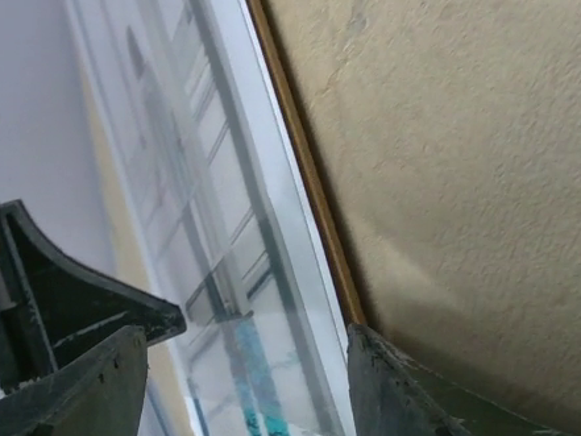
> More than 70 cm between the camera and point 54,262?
nope
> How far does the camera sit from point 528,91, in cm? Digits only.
9.5
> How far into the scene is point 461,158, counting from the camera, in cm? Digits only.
11.3
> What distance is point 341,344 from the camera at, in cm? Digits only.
16.9
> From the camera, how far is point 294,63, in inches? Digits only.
6.5
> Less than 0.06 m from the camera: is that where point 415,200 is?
nope
